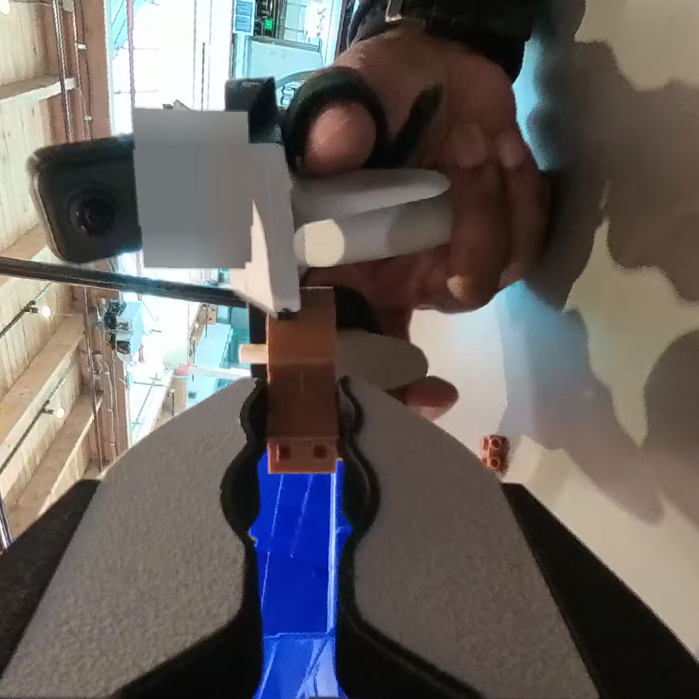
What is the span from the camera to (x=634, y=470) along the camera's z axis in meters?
0.157

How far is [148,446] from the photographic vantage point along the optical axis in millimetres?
98

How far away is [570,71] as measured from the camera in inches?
9.74

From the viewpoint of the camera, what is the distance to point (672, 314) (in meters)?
0.156

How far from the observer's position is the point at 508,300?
0.867 ft

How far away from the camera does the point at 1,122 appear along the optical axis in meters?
4.750

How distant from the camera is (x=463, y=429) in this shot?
0.954 feet

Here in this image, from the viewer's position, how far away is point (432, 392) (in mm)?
204
